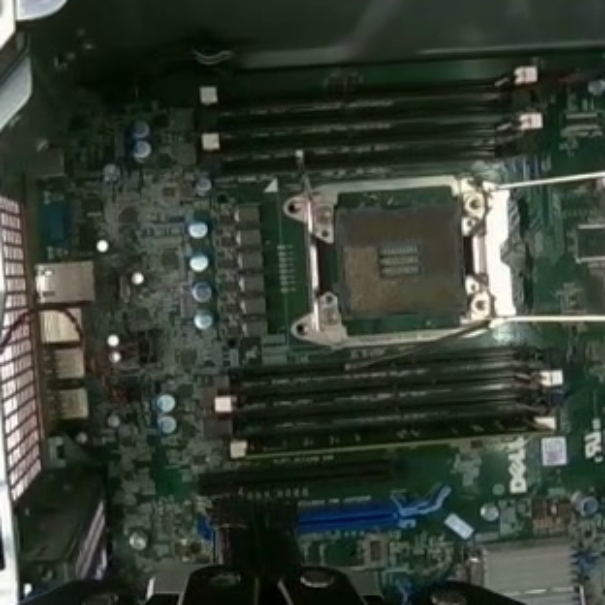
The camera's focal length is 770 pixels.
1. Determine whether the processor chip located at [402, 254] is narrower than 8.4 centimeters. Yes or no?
yes
